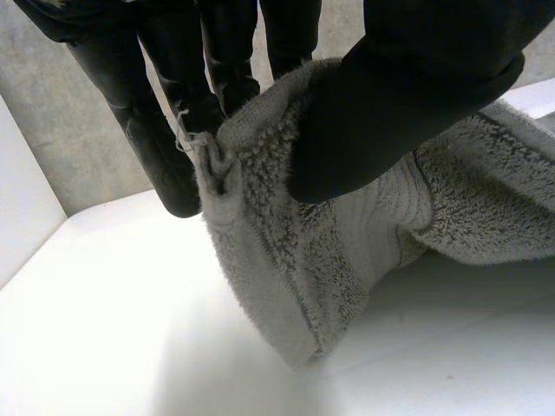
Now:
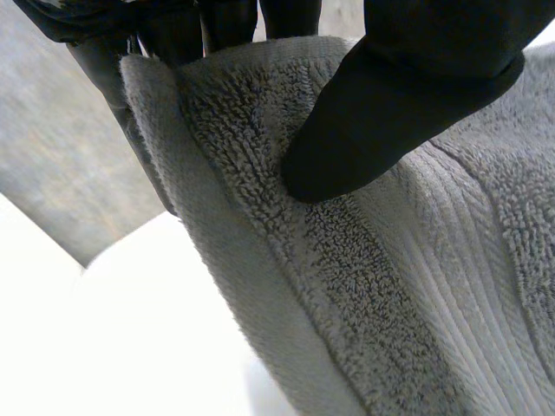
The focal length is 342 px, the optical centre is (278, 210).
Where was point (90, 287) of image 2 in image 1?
[65, 232]
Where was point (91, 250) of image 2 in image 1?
[79, 203]
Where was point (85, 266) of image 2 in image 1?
[69, 216]
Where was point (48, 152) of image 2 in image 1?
[70, 100]
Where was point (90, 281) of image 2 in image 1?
[68, 228]
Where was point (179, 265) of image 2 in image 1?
[153, 229]
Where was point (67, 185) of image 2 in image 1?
[78, 135]
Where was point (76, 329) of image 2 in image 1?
[36, 263]
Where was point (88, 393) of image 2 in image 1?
[22, 314]
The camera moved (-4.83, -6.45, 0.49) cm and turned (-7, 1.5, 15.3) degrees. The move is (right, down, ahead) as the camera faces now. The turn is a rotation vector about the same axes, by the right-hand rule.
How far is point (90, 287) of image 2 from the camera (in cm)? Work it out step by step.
Same point in image 1: (65, 232)
Lens distortion: small
Corrected for the turn = (65, 232) rotated by (7, -1.5, -15.3) degrees = (63, 248)
Disparity in y = 248 - 287 = -39 px
Pixels from centre = 248 - 210 = 38 px
Depth = (focal length * move down - pixels from centre * move ahead) / disparity = (342 * (-6.45) - 38 * 0.49) / (-39) = (-2205.9 - 18.62) / (-39) = -2224.52 / (-39) = 57.0 cm
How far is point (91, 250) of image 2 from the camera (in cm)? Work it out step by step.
Same point in image 1: (79, 203)
Lens distortion: small
Corrected for the turn = (79, 203) rotated by (7, -1.5, -15.3) degrees = (67, 216)
Disparity in y = 216 - 250 = -34 px
Pixels from centre = 216 - 210 = 6 px
Depth = (focal length * move down - pixels from centre * move ahead) / disparity = (342 * (-6.45) - 6 * 0.49) / (-34) = (-2205.9 - 2.94) / (-34) = -2208.84 / (-34) = 65.0 cm
